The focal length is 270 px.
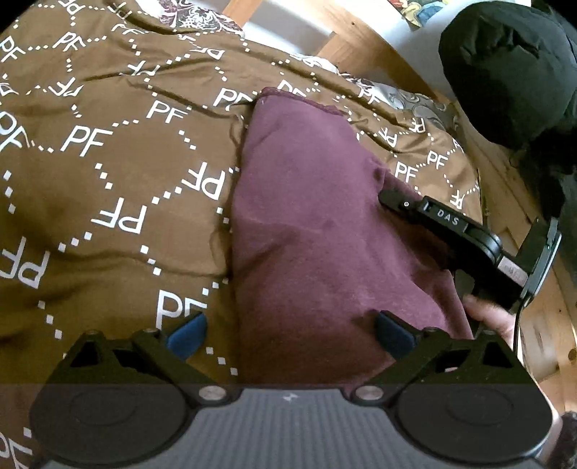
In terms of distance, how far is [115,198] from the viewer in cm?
14.2

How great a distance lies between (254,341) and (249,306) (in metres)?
0.021

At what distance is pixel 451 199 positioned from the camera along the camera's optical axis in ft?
1.146

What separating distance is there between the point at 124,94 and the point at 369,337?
0.852 feet

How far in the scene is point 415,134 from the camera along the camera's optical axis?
0.348 metres

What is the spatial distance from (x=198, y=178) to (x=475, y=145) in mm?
619

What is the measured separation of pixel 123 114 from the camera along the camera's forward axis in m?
0.161

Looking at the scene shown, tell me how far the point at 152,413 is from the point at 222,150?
20.7 cm

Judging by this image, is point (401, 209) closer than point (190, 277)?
No

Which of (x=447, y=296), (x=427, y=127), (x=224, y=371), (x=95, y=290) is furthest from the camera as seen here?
(x=427, y=127)

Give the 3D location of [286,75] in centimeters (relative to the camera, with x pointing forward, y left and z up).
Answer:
(26.3, 0.7, 20.3)

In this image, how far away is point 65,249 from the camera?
0.353 feet

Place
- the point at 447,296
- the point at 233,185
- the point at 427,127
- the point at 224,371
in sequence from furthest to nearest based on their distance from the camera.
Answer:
the point at 427,127 > the point at 233,185 > the point at 447,296 > the point at 224,371

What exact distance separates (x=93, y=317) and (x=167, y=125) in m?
0.156

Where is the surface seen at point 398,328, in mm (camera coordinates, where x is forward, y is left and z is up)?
(114, -49, -36)

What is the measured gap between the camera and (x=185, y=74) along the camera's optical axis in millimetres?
196

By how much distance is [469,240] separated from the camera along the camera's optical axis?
17.7 cm

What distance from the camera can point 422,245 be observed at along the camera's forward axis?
215 millimetres

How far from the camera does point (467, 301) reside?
0.652 feet

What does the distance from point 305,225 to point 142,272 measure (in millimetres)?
110

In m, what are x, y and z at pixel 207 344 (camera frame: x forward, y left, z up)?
(0.149, 0.051, -0.057)

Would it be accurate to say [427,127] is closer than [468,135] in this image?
Yes

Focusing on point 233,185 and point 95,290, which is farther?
point 233,185
